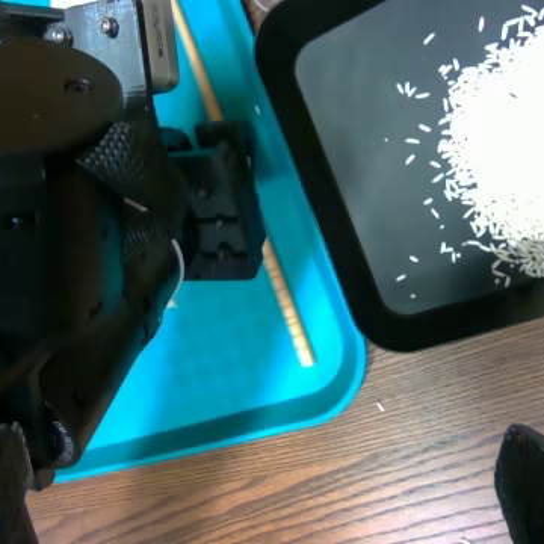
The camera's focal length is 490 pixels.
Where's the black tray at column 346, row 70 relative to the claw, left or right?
right

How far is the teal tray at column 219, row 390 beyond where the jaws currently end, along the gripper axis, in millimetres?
194 millimetres

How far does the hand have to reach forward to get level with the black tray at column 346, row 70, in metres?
0.220 metres

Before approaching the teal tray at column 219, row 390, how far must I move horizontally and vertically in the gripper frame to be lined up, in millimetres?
left: 28 millimetres, down: 139 millimetres

